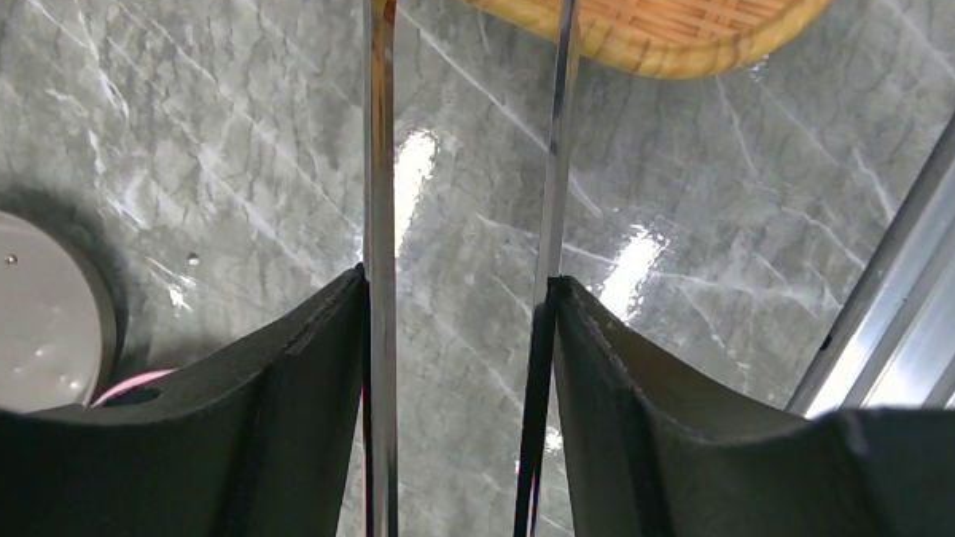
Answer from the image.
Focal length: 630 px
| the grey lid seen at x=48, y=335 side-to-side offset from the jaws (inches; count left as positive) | +7.6 |
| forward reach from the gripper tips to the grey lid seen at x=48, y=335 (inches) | 2.0 |
